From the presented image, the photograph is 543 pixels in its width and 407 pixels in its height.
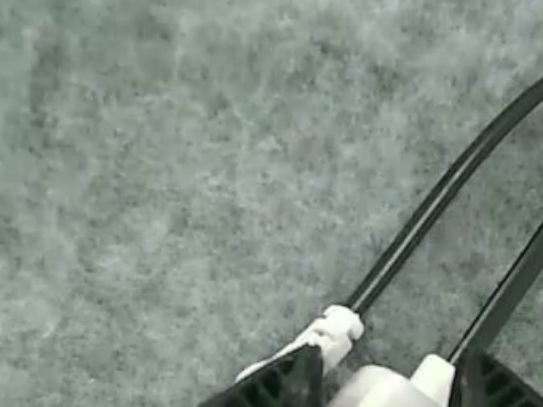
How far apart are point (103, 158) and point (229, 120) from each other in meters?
0.02

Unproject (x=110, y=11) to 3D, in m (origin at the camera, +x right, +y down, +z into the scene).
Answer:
(-0.028, -0.034, 0.137)

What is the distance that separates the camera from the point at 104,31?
0.448 feet

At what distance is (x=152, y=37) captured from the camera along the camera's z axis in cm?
13.7

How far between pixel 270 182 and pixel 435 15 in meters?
0.05

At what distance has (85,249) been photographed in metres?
0.13

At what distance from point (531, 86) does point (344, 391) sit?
7.4cm

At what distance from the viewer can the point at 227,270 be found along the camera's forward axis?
13.4cm

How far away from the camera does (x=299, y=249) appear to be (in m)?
0.14

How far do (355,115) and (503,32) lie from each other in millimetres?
37

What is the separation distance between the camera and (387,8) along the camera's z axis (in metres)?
0.14

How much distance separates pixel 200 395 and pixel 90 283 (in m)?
0.03

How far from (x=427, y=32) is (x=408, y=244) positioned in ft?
0.14

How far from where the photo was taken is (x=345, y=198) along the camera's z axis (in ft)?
0.45

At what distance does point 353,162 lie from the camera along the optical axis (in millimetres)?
139

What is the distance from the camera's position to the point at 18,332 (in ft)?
0.42

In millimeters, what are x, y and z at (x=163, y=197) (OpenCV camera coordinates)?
(-19, -1, 134)

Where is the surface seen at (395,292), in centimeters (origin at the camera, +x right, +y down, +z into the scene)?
(2.4, 1.7, 13.7)
